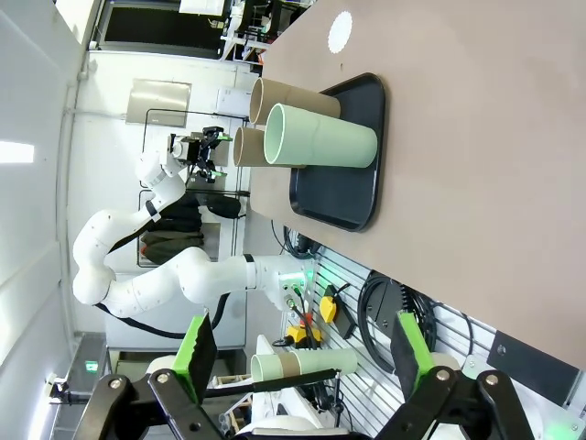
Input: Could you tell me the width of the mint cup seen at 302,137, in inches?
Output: 2.9 inches, roughly.
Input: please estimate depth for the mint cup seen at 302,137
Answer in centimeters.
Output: Its depth is about 43.4 centimeters.
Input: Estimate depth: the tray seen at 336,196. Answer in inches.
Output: It's roughly 24.0 inches from the lens.
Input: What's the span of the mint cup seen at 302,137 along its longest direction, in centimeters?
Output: Around 17.3 centimeters long.
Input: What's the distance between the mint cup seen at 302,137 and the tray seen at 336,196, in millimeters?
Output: About 199 millimeters.
